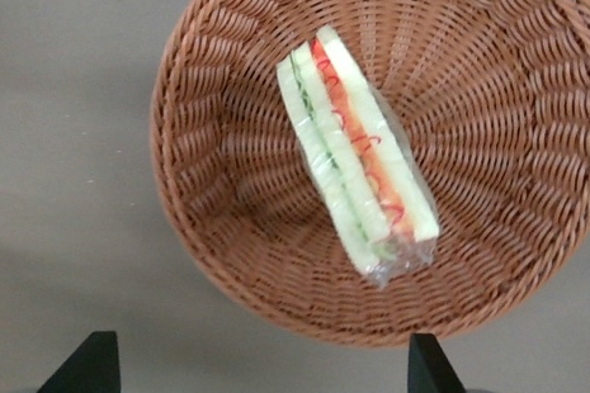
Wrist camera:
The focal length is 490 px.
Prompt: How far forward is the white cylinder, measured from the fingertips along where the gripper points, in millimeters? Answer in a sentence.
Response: This photo doesn't show any white cylinder.

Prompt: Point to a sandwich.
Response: (x=357, y=156)

